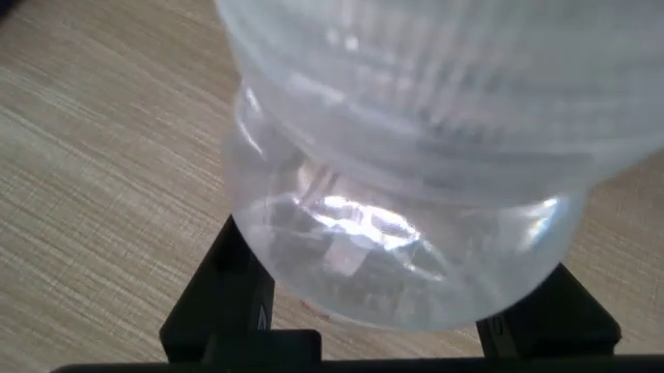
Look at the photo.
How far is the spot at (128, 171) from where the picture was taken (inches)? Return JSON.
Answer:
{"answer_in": 8.3}
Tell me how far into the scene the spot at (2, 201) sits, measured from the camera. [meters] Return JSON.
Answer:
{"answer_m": 0.199}
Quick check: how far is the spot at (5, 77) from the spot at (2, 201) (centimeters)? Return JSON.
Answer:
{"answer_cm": 9.0}
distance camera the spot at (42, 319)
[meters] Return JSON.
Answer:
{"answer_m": 0.181}
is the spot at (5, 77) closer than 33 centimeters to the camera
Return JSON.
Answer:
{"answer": true}
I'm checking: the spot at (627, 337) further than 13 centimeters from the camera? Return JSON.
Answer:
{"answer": true}
